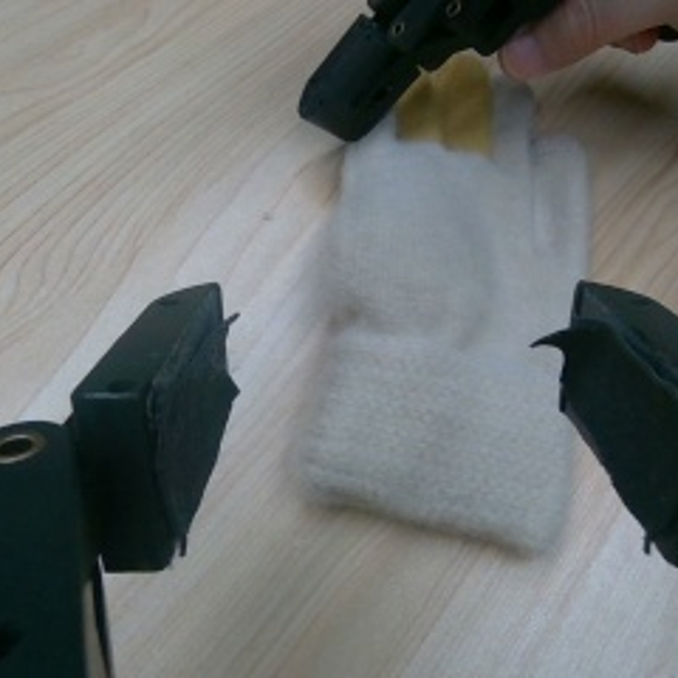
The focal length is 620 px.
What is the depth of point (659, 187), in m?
0.25
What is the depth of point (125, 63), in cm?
25.6
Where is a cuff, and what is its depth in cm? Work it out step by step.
Location: (436, 425)
Edge pixels: (319, 396), (568, 461)
Size in pixels = √((568 - 319)² + (461 - 396)²) = 257 px
Real size ≈ 7.5 cm
Distance from the camera = focal length · real size / size in pixels = 620 · 7.5 / 257 = 18.1 cm
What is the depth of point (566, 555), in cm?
17.5
